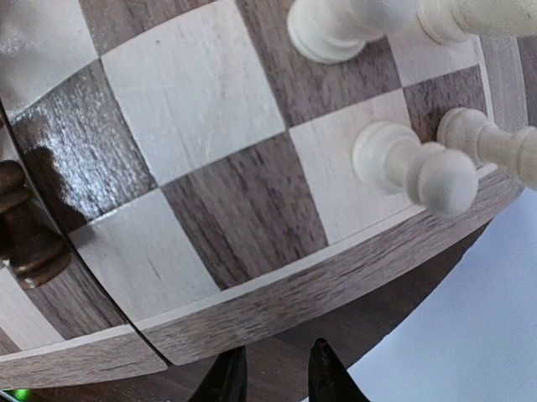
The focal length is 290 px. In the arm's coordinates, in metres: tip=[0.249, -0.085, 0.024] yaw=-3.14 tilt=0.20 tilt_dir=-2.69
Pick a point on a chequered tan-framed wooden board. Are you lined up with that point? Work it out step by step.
Chequered tan-framed wooden board: pixel (185, 144)
Going straight down, the gripper lands at: (277, 351)
Error right in the picture ≈ -0.020 m
Error up in the picture ≈ 0.075 m
Picture right, in the arm's axes = (cos(yaw), sin(yaw)) = (cos(-3.14), sin(-3.14)) = (-1.000, -0.002)
Picture up, in the arm's axes = (-sin(yaw), cos(yaw)) = (0.002, -1.000)
Move = error right * picture right + error up * picture up = -0.020 * (-1.000, -0.002) + 0.075 * (0.002, -1.000) = (0.020, -0.075) m
New position = tip + move = (0.249, -0.085) + (0.020, -0.075) = (0.269, -0.160) m
Length of the move = sqrt(0.020^2 + (-0.075)^2) = 0.078 m
Lined up (within 0.02 m)? 0.078 >= 0.02, so no
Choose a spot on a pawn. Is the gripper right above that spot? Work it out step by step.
Pawn: pixel (437, 176)
Going straight down, the gripper lands at: (277, 351)
Error right in the picture ≈ 0.022 m
Error up in the picture ≈ 0.071 m
Picture right, in the arm's axes = (cos(yaw), sin(yaw)) = (cos(-3.14), sin(-3.14)) = (-1.000, -0.002)
Picture up, in the arm's axes = (-sin(yaw), cos(yaw)) = (0.002, -1.000)
Move = error right * picture right + error up * picture up = 0.022 * (-1.000, -0.002) + 0.071 * (0.002, -1.000) = (-0.022, -0.071) m
New position = tip + move = (0.249, -0.085) + (-0.022, -0.071) = (0.227, -0.156) m
Length of the move = sqrt((-0.022)^2 + (-0.071)^2) = 0.074 m
Lined up (within 0.02 m)? 0.074 >= 0.02, so no
